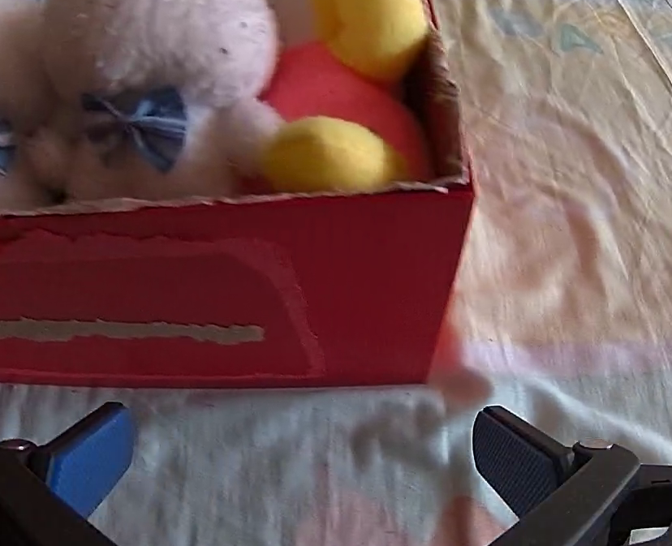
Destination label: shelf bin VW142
Prompt: Is the spot at (355, 3) nearer the camera than the surface at (388, 492), or is it the reverse?
Response: The spot at (355, 3) is closer to the camera.

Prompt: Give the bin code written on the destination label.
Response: Bin VW142

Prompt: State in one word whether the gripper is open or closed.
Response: Open

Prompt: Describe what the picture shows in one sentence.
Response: A gripper's two jaws are in front of a red cardboard box of soft toys, including pale plush ones with blue bows, on a patterned cloth.

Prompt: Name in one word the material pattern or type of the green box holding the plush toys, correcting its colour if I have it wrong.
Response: Red

